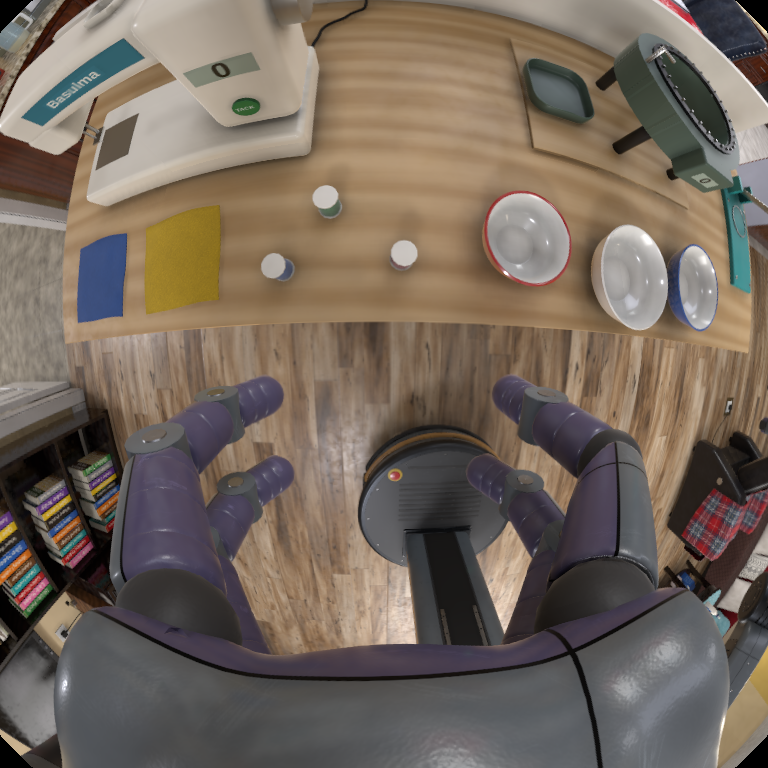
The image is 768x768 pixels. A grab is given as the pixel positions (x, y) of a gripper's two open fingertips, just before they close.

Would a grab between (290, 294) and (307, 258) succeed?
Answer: No

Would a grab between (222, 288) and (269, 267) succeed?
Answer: No

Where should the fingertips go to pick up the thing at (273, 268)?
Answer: [[272, 287], [289, 250]]

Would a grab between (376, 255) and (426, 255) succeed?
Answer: Yes

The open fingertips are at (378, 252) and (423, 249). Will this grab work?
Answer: Yes

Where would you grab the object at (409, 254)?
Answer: [[382, 249], [420, 266]]

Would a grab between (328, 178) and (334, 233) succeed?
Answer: Yes

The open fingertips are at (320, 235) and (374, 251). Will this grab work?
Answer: No

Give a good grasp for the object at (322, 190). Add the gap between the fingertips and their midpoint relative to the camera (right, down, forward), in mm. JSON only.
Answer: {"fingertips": [[310, 214], [347, 197]], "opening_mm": 50, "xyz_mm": [-67, -219, 339]}

